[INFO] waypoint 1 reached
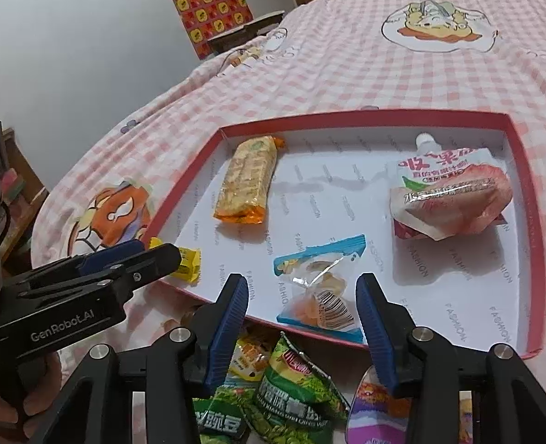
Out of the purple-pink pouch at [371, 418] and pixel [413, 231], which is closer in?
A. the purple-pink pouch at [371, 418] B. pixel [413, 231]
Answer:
A. the purple-pink pouch at [371, 418]
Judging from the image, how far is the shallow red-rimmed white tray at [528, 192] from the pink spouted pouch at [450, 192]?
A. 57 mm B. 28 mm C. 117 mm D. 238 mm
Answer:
A. 57 mm
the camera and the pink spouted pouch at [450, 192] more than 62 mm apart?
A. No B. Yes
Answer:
B. Yes
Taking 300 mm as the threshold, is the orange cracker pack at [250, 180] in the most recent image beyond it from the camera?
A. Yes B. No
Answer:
B. No
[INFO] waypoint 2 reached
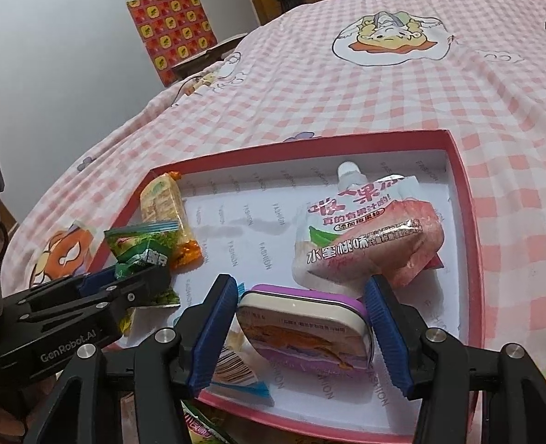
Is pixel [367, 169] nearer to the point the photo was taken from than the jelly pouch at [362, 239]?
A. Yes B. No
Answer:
B. No
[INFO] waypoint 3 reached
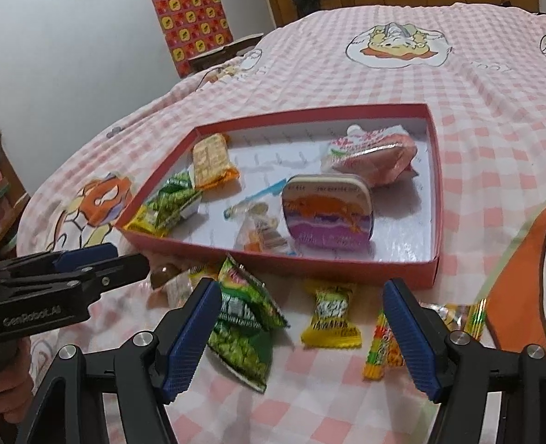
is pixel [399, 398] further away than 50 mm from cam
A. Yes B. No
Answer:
A. Yes
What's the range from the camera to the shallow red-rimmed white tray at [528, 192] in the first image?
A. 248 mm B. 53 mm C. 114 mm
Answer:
C. 114 mm
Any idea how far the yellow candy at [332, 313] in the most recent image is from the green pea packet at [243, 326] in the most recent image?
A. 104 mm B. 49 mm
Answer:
B. 49 mm
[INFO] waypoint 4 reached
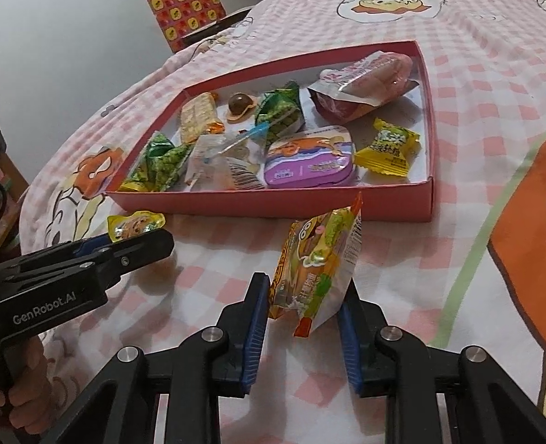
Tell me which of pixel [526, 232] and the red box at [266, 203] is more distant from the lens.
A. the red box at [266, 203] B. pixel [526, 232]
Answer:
A. the red box at [266, 203]
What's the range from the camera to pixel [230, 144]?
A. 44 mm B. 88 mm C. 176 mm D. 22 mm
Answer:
C. 176 mm
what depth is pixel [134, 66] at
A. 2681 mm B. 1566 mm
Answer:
B. 1566 mm
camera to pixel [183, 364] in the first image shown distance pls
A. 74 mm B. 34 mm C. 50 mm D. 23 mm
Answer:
A. 74 mm
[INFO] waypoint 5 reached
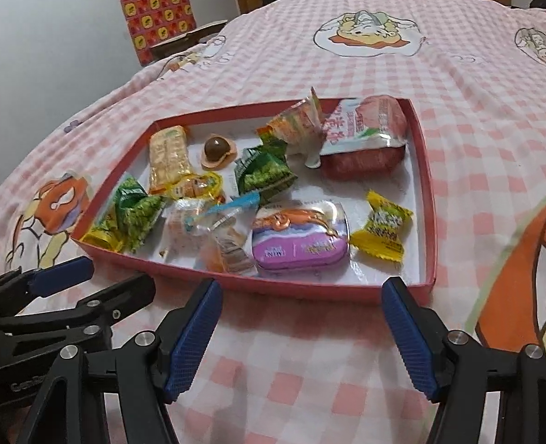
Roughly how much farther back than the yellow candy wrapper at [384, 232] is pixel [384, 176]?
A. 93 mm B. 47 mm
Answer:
B. 47 mm
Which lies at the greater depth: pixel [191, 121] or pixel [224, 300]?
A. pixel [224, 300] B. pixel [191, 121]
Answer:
B. pixel [191, 121]
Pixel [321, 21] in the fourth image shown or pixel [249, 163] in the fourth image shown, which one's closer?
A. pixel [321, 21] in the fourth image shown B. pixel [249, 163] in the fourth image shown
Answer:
B. pixel [249, 163] in the fourth image shown
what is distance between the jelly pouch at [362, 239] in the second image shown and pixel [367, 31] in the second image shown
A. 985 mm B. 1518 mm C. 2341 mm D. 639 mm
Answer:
D. 639 mm
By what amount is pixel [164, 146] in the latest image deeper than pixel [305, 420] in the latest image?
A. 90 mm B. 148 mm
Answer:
B. 148 mm
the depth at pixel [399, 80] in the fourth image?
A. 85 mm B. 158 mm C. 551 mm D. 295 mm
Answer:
B. 158 mm
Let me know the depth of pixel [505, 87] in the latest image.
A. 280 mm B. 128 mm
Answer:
A. 280 mm
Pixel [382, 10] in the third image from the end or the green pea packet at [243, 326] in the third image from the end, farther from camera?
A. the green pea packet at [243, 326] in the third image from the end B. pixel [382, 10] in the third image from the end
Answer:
B. pixel [382, 10] in the third image from the end
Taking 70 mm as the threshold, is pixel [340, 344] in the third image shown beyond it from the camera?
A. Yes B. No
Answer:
A. Yes
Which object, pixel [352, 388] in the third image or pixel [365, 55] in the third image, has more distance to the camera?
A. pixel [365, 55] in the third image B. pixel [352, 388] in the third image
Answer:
A. pixel [365, 55] in the third image
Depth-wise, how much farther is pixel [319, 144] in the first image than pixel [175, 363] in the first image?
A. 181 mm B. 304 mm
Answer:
A. 181 mm
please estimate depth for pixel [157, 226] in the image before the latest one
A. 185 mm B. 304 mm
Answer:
A. 185 mm
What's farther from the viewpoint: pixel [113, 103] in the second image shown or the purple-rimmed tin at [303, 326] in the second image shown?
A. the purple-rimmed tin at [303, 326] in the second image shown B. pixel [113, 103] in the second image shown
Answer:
B. pixel [113, 103] in the second image shown
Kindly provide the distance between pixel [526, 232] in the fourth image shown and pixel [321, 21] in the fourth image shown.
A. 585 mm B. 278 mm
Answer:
A. 585 mm
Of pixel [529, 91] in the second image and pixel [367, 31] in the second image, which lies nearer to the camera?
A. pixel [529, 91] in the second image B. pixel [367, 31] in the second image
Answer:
A. pixel [529, 91] in the second image
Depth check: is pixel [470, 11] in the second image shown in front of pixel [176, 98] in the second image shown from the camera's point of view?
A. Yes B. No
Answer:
A. Yes
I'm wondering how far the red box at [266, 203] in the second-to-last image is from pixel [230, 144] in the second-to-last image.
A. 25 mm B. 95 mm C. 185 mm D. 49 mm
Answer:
D. 49 mm
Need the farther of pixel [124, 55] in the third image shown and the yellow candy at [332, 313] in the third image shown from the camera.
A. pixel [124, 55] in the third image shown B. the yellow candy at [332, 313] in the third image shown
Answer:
A. pixel [124, 55] in the third image shown
